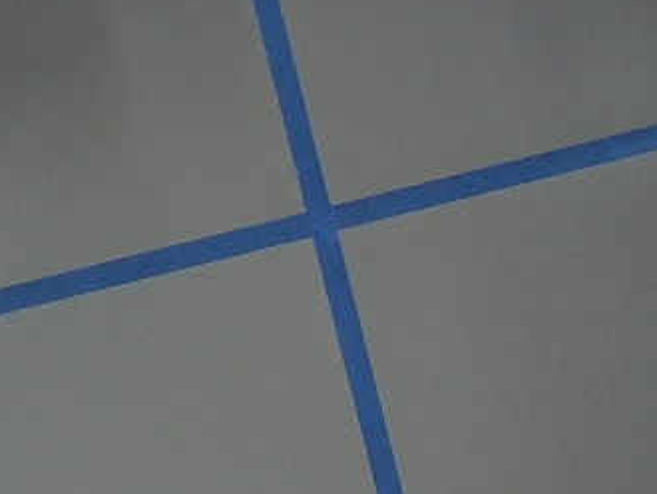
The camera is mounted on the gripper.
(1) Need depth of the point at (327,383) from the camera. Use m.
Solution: 0.36 meters.
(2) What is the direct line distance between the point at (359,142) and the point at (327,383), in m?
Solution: 0.10 meters.
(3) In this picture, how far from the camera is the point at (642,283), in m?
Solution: 0.36 meters.
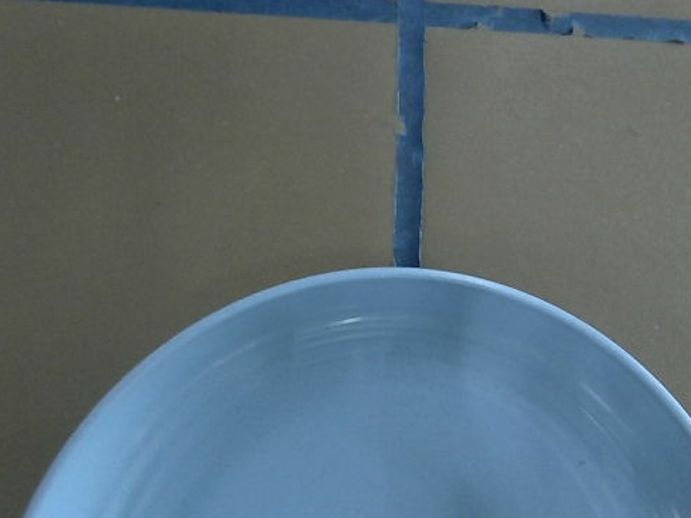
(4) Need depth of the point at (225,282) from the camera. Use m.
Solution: 0.21 meters.
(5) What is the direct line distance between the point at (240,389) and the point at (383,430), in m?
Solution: 0.04 meters.
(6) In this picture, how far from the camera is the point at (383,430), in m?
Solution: 0.20 meters.
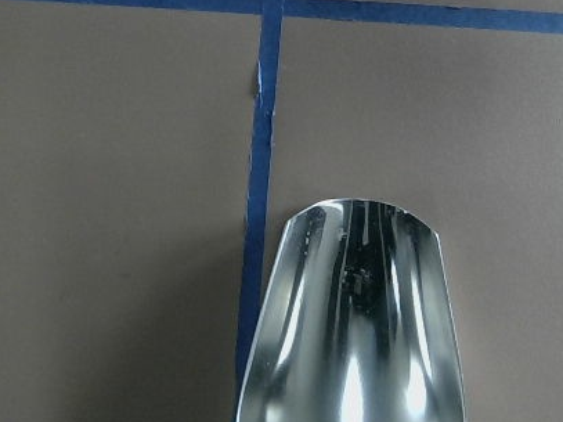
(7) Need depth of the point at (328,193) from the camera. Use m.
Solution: 0.32 meters.
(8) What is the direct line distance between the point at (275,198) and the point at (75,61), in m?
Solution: 0.12 meters.
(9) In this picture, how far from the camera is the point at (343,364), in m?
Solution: 0.29 meters.
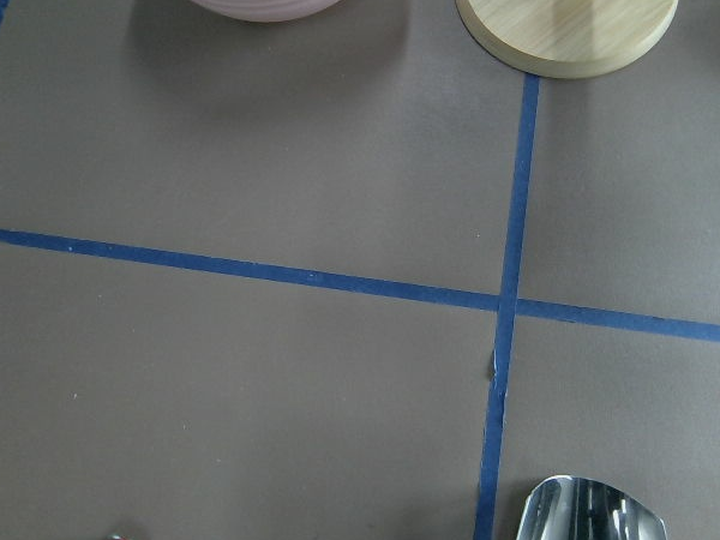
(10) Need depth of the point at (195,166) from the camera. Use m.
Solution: 0.38 meters.
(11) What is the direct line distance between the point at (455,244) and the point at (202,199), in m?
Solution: 0.17 meters.
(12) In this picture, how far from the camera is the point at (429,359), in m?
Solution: 0.34 meters.
